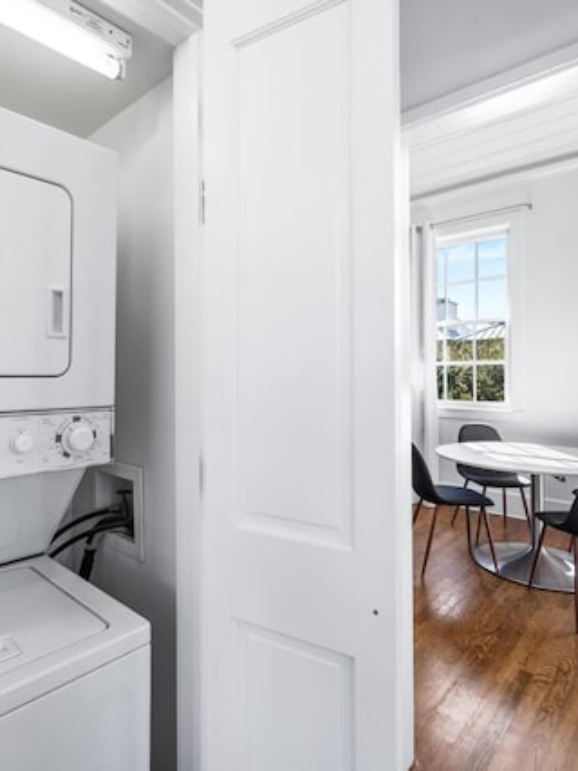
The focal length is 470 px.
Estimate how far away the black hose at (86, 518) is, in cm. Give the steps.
Endpoints: (51, 537), (121, 507)
Real size ≈ 25.0 cm
Size in the image = √((121 − 51)² + (537 − 507)²) = 76 px
Depth = focal length × real size / size in the image = 470 × 25.0 / 76 = 154.6 cm
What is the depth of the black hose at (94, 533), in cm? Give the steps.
Endpoints: (48, 552), (130, 521)
Real size ≈ 28.8 cm
Size in the image = √((130 − 48)² + (552 − 521)²) = 88 px
Depth = focal length × real size / size in the image = 470 × 28.8 / 88 = 153.8 cm
